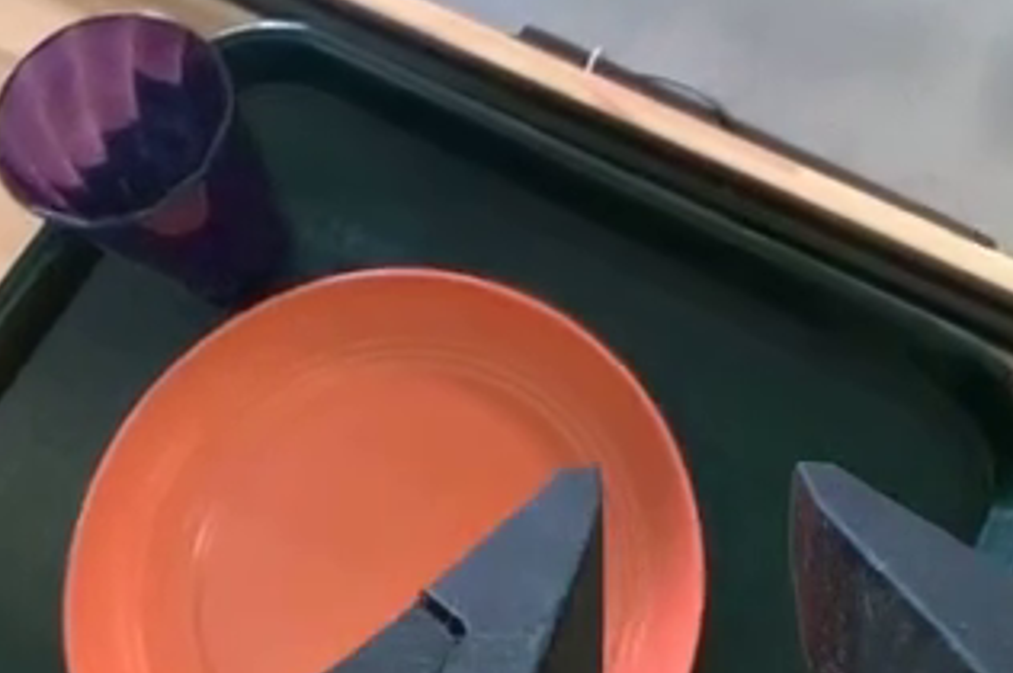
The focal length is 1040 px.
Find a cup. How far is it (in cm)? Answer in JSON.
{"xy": [123, 149], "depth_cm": 42.8}
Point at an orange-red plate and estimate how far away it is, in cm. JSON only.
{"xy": [379, 408], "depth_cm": 45.4}
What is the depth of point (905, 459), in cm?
45.1
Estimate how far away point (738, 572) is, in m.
0.437
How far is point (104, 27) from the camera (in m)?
0.392
